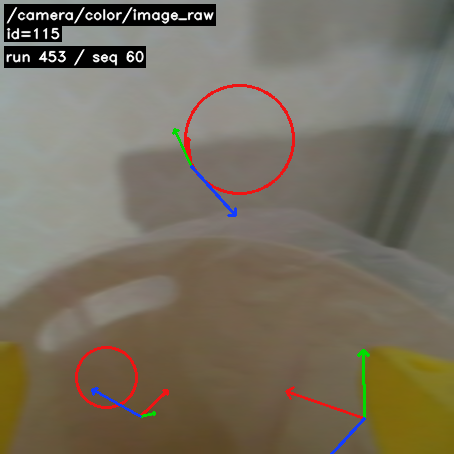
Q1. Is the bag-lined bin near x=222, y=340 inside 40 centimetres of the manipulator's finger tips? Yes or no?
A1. yes

